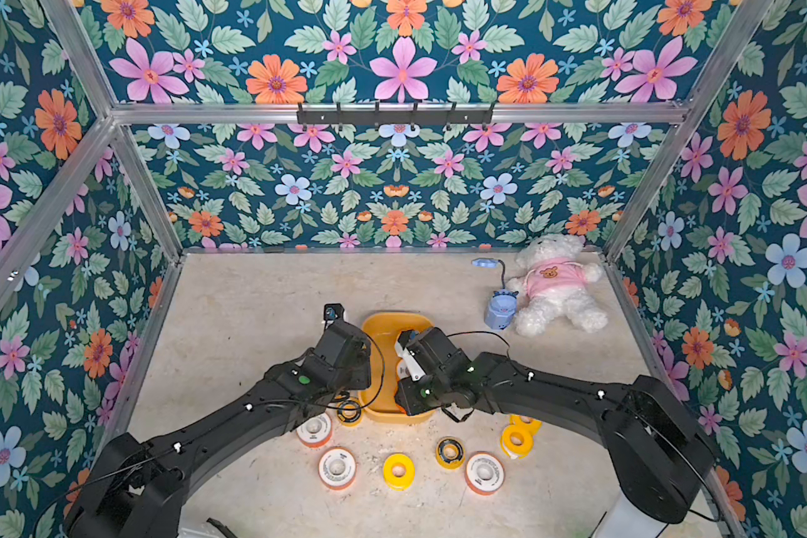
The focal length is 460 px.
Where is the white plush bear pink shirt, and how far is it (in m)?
(553, 280), 1.051 m
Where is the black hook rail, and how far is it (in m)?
(337, 118), 0.937 m
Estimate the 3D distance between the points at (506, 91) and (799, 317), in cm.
63.9
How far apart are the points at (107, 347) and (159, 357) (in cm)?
10.4
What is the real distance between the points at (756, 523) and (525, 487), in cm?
40.4
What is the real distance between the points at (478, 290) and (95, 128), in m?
0.910
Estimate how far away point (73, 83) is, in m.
0.861
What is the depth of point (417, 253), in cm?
122.6
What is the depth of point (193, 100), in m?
0.937
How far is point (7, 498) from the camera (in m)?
0.719
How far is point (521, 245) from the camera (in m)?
1.241
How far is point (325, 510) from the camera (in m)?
0.824
